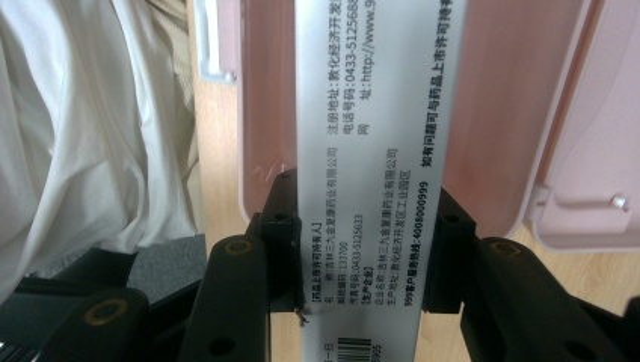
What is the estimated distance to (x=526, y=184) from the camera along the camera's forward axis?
168 millimetres

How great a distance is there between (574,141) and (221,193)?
11.14 inches

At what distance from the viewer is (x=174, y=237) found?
0.407m

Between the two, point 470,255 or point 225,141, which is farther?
point 225,141

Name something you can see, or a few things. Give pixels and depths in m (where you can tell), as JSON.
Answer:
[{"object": "carton", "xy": [378, 136], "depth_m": 0.066}, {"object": "pink box", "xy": [489, 113]}]

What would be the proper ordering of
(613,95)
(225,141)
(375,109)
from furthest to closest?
(225,141)
(613,95)
(375,109)

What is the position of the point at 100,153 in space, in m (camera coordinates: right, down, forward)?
(-0.180, -0.024, 0.268)

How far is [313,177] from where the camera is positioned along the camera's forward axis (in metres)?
0.070

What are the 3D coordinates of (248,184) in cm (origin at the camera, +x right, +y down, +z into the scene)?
(-3.8, 0.2, 17.9)

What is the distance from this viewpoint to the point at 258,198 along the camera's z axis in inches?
7.41

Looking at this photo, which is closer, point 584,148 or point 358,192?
point 358,192

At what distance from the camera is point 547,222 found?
0.210 meters

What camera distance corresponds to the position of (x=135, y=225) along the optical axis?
36.3cm

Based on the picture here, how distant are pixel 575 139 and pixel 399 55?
0.666ft

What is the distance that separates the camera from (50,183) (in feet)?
0.818

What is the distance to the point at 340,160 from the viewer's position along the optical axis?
68 mm

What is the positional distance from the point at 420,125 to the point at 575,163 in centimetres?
20.4

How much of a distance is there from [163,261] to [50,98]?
0.947 metres
